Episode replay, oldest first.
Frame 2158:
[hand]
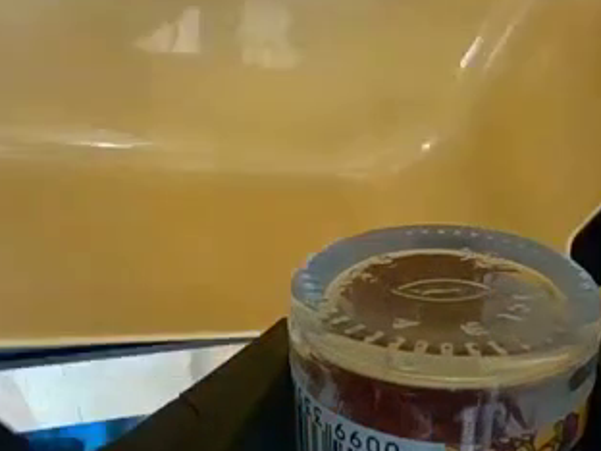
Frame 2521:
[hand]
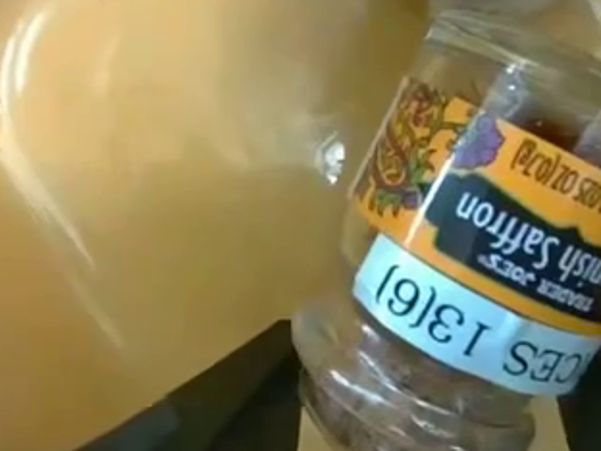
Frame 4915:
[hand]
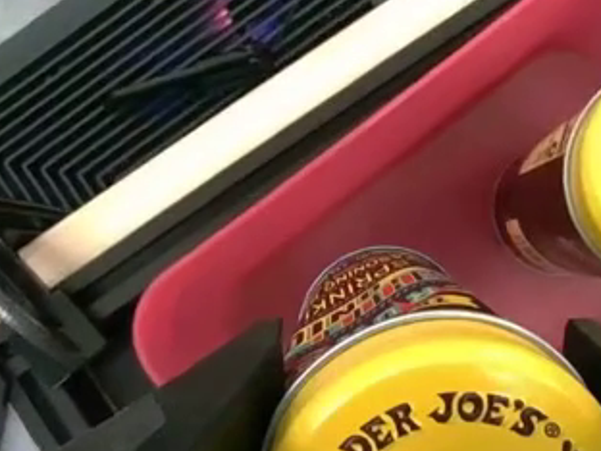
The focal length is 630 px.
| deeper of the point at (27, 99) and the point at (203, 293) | The point at (27, 99). |
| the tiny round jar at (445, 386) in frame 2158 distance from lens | 6 cm. |
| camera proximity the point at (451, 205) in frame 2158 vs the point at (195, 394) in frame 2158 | The point at (195, 394) in frame 2158. |
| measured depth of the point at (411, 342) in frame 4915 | 7 cm. |
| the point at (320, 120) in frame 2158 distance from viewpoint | 18 cm. |
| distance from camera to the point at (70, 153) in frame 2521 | 14 cm. |
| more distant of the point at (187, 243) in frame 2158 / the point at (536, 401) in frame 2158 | The point at (187, 243) in frame 2158. |
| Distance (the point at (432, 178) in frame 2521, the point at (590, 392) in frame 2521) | 4 cm. |
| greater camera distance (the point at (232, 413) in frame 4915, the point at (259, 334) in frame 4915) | The point at (259, 334) in frame 4915. |
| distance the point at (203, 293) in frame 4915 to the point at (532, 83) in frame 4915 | 14 cm. |
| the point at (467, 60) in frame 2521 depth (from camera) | 8 cm. |
